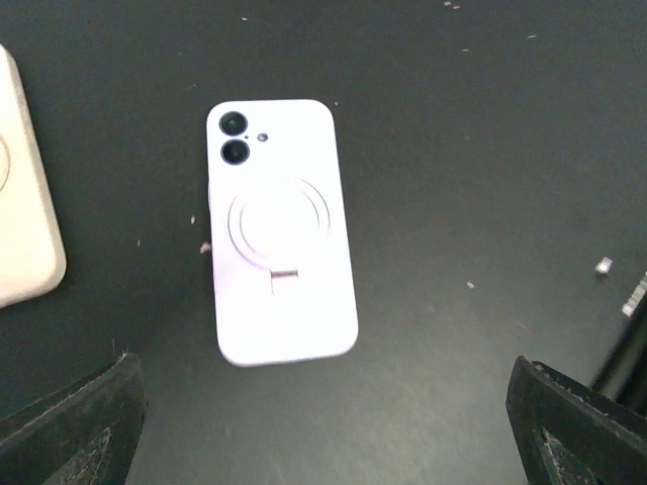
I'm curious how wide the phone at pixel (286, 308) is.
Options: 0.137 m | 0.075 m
0.075 m
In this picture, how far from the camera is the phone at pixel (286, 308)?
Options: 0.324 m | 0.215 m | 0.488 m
0.215 m
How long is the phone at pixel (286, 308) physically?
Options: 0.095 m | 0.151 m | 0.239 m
0.151 m
